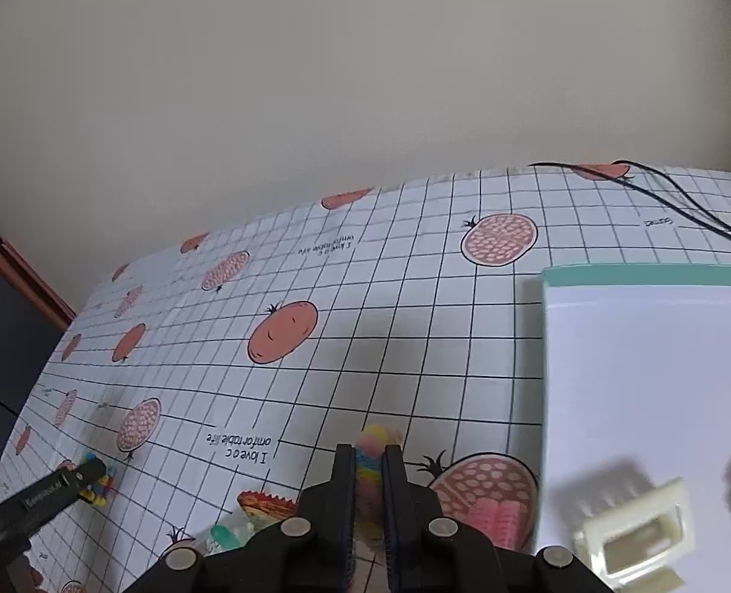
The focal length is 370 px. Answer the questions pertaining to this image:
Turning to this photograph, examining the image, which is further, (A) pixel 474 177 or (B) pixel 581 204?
(A) pixel 474 177

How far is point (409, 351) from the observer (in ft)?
0.803

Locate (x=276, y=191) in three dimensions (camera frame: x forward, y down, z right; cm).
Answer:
(52.2, -15.7, -12.9)

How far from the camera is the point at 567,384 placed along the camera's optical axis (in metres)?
0.180

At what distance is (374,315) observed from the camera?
0.925ft

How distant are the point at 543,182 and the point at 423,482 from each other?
0.296 m

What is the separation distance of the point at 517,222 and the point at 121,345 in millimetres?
519

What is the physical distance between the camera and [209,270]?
0.467 meters

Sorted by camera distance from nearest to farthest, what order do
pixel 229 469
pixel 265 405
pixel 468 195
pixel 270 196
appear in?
pixel 229 469, pixel 265 405, pixel 468 195, pixel 270 196

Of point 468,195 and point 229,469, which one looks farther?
point 468,195

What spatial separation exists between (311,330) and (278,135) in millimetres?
301

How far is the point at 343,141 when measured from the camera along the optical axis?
1.440 ft

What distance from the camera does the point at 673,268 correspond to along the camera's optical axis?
0.567 ft

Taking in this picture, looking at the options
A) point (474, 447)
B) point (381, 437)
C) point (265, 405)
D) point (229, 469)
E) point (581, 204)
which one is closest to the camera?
point (381, 437)

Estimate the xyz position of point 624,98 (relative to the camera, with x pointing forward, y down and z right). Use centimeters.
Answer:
(28.3, -22.5, 26.8)

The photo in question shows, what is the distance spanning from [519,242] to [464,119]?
0.184 metres

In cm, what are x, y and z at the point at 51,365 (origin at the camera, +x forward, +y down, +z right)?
(57.9, 11.3, -67.8)

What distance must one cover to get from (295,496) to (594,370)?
0.192 metres

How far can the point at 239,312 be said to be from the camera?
0.365 meters

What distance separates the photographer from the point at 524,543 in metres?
0.133

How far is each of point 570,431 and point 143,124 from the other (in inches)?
26.88

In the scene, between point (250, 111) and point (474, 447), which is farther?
point (250, 111)

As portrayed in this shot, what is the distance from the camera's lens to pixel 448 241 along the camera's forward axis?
31.3 centimetres
